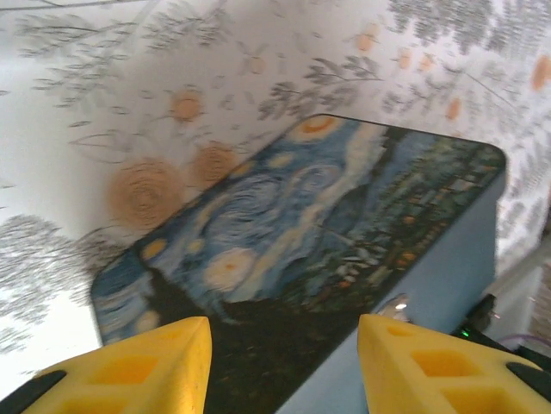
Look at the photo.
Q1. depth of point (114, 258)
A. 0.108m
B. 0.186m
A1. B. 0.186m

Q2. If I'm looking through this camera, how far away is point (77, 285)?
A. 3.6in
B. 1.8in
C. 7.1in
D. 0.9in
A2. C. 7.1in

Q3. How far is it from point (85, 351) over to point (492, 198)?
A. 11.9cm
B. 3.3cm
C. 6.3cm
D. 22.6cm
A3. D. 22.6cm

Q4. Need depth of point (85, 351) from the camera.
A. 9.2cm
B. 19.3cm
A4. B. 19.3cm

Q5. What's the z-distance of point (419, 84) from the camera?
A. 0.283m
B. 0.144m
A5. A. 0.283m

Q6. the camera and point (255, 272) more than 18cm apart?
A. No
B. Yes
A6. A. No

